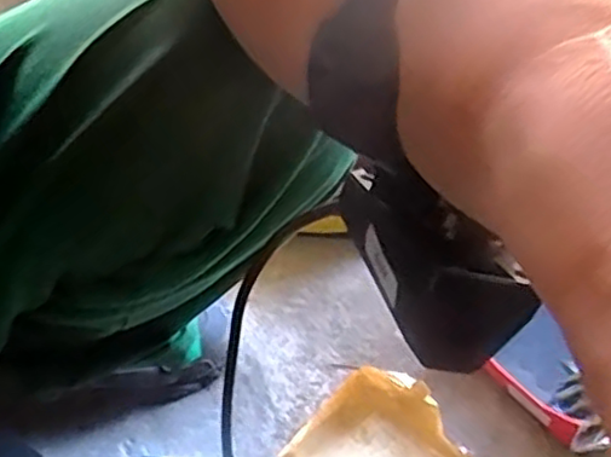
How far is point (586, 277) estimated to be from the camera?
0.101 meters

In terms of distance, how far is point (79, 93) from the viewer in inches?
12.53

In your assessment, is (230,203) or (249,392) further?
(249,392)

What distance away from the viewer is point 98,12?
0.319 m

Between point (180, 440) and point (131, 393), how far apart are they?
5.6cm

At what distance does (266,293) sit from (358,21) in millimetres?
508

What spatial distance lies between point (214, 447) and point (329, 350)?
0.418 feet

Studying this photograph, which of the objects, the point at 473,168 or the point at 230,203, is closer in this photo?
the point at 473,168

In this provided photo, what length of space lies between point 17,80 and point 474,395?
44.3cm

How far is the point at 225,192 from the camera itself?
0.311 metres

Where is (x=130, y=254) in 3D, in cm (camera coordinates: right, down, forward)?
(-7.9, 1.2, 33.4)

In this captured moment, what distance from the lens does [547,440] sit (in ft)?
1.942

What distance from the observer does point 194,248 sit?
323mm

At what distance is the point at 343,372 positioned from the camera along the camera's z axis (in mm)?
620

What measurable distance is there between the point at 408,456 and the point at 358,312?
135mm

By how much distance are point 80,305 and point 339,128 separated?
0.748 feet

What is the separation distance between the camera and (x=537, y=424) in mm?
598

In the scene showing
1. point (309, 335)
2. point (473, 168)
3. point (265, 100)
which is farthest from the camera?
point (309, 335)

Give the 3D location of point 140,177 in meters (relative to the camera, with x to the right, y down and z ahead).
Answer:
(-0.071, -0.022, 0.321)

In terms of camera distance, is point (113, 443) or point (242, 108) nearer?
point (242, 108)

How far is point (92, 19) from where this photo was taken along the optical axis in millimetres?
318

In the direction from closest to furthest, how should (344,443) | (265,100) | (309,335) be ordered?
1. (265,100)
2. (344,443)
3. (309,335)

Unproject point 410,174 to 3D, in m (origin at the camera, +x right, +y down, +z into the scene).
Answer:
(0.025, -0.013, 0.180)
